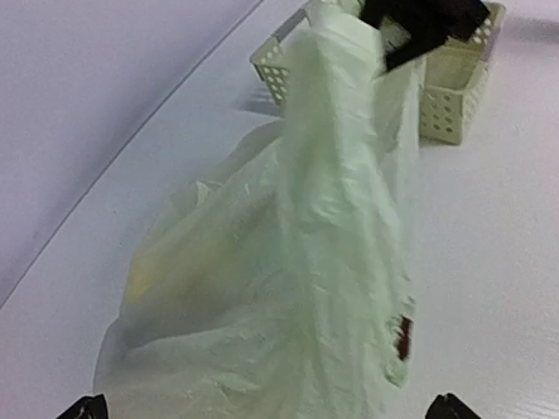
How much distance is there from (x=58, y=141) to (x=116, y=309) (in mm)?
296

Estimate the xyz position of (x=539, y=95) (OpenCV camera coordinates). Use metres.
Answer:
(0.330, -0.143, 0.464)

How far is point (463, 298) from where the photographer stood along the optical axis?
0.35m

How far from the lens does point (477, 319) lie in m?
0.34

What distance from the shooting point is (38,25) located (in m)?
0.51

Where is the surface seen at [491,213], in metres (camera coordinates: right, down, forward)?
(0.211, 0.005, 0.393)

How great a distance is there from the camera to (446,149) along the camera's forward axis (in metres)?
0.46

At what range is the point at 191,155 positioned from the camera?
0.59 meters

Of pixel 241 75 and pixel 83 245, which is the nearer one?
pixel 83 245

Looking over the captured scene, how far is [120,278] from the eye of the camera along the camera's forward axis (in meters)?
0.49

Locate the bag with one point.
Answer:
[293, 312]

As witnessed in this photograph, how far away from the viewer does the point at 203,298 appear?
0.43 metres

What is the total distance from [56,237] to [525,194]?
0.62 meters

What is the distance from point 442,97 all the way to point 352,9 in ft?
0.61

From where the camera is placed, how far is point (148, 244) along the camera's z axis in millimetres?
508

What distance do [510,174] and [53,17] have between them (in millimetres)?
639

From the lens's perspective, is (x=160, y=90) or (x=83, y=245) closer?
(x=83, y=245)
